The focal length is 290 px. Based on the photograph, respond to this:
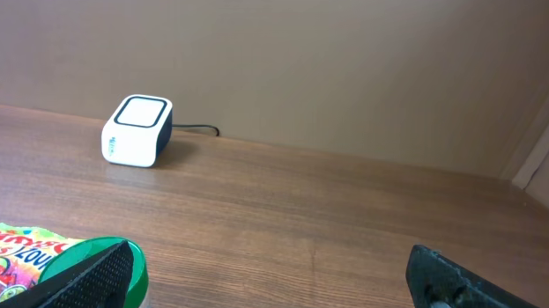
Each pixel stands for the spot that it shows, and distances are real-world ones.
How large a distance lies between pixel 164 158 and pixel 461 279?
506 millimetres

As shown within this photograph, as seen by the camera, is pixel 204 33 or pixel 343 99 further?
pixel 343 99

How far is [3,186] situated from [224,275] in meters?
0.336

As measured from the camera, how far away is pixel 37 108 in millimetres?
621

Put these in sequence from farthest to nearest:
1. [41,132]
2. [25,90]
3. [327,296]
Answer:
1. [25,90]
2. [41,132]
3. [327,296]

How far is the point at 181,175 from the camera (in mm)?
471

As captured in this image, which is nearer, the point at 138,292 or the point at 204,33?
the point at 138,292

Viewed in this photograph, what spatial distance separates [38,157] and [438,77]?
73.7 centimetres

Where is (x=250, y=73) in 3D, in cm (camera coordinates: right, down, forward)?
(-4.8, -16.3, 57.7)

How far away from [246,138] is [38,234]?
16.30 inches

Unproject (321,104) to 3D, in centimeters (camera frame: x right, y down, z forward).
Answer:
(9.8, -10.4, 60.1)

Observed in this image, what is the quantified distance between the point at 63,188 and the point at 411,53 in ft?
2.073

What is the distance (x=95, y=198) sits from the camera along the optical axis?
0.388 meters

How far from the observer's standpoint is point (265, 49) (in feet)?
1.825

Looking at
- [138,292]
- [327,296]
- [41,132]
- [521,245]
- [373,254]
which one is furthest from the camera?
[41,132]

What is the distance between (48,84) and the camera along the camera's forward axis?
23.45 inches

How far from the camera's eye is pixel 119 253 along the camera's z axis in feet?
0.284

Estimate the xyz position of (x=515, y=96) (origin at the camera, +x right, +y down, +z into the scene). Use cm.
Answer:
(48.9, -11.7, 58.3)

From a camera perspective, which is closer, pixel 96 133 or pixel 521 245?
pixel 521 245

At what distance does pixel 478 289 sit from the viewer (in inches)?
2.57

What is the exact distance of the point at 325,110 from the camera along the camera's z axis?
60.6 centimetres

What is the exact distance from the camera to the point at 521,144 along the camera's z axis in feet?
2.054

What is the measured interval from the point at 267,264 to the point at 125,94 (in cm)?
48.5
